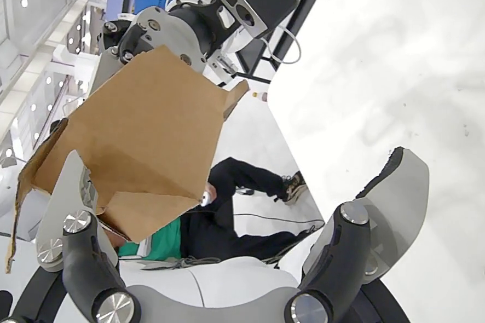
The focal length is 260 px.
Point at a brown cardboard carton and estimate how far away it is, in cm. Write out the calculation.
Pixel: (146, 133)
Edges: (60, 124), (205, 186)
Apparent size = sqrt((205 - 60)**2 + (186 - 124)**2) = 158 px
Real size ~ 8.6 cm
Depth = focal length * real size / apparent size = 260 * 8.6 / 158 = 14.2 cm
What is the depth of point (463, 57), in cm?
27.7
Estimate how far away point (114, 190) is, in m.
0.148
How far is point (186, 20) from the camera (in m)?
0.243
